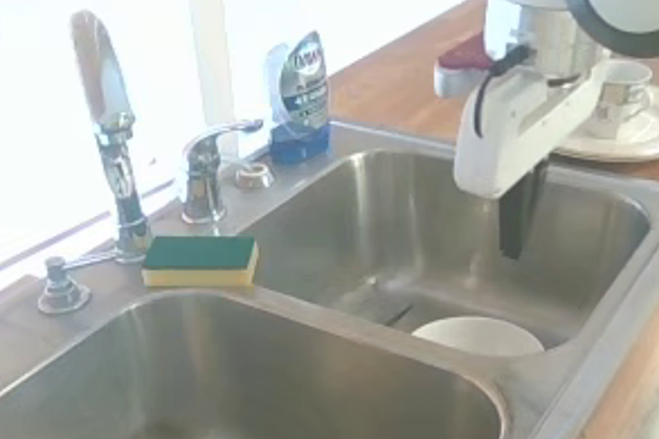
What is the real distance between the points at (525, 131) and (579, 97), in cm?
10.2
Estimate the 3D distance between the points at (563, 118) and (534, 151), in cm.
5.3
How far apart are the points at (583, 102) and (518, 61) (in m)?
0.13
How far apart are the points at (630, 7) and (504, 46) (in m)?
0.15
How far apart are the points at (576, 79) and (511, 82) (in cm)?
6.6
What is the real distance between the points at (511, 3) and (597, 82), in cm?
15.3
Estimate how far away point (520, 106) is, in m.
0.62
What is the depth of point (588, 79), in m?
0.73
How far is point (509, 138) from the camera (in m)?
0.62
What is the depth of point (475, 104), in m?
0.60
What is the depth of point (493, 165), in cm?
62.1
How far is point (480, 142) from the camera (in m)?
0.62
